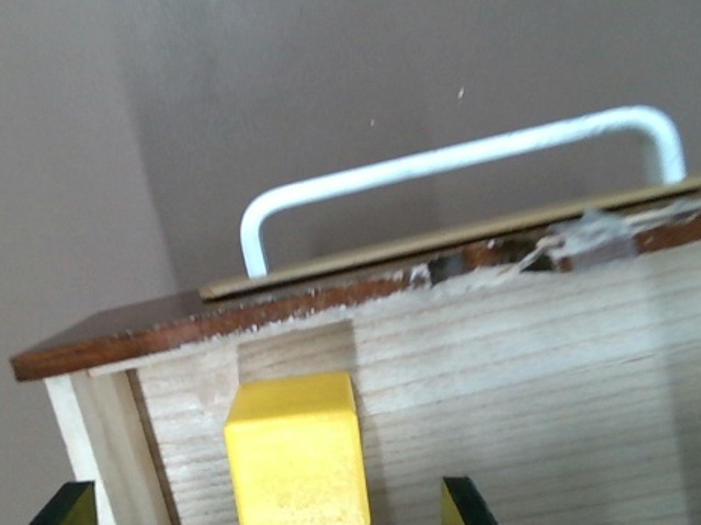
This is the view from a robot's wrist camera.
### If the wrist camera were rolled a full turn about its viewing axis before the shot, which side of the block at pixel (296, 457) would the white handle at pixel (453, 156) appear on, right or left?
right

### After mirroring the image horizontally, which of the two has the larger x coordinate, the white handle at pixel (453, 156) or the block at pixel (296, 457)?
the block

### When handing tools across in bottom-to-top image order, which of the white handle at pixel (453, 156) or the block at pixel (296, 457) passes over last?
the white handle

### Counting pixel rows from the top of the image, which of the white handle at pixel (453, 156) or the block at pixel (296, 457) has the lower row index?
the white handle

